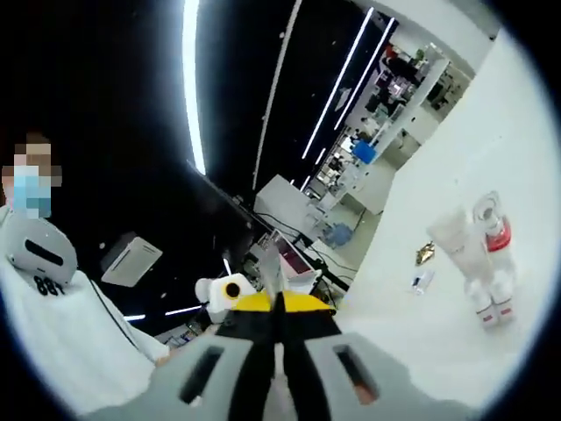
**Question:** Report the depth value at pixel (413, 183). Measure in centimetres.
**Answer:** about 67.3 centimetres

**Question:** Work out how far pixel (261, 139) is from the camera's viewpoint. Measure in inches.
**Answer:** about 135.6 inches

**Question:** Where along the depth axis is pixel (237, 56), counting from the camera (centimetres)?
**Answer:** about 160.1 centimetres

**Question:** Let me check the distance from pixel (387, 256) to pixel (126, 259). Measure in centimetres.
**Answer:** about 290.2 centimetres

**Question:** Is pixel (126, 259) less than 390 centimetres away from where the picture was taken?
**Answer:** yep

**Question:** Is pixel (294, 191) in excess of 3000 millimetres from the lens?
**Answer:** yep

